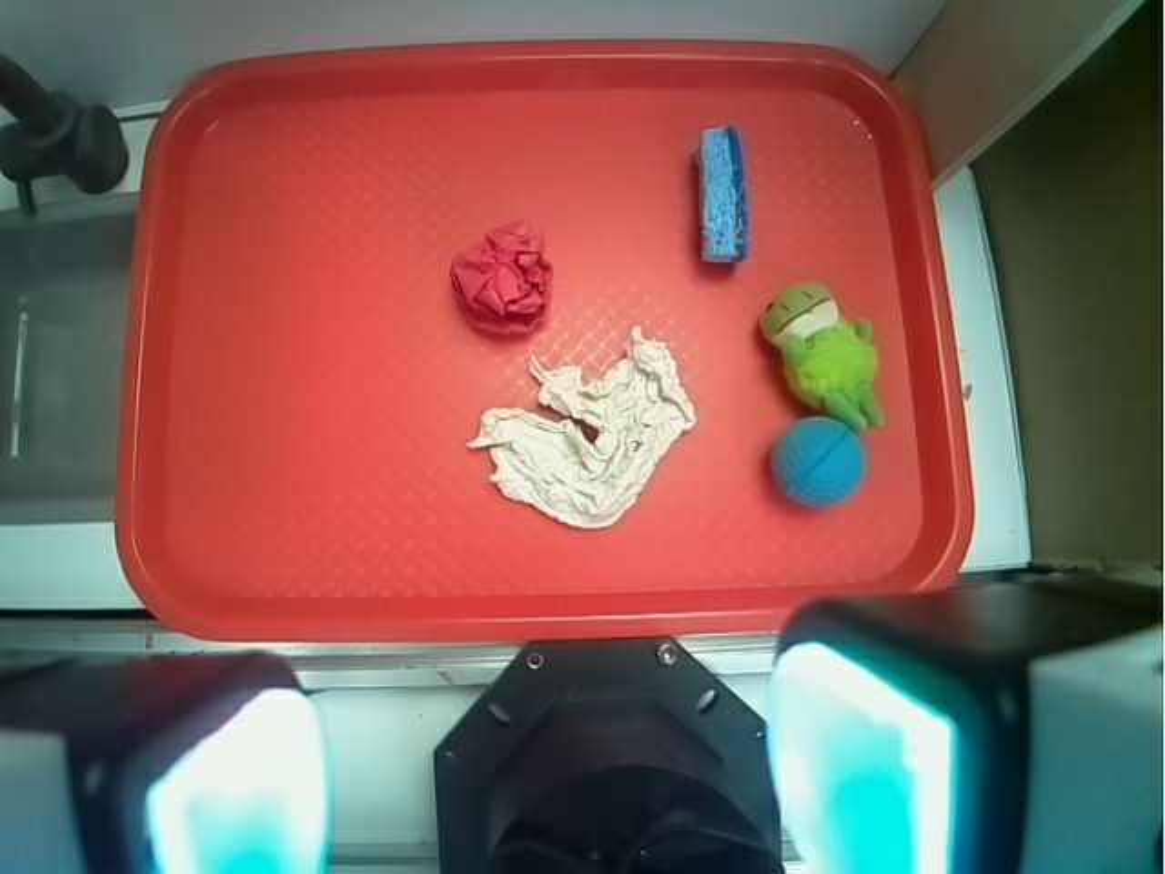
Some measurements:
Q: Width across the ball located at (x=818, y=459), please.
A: Roughly 0.040 m.
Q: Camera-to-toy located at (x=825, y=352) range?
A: Roughly 0.270 m.
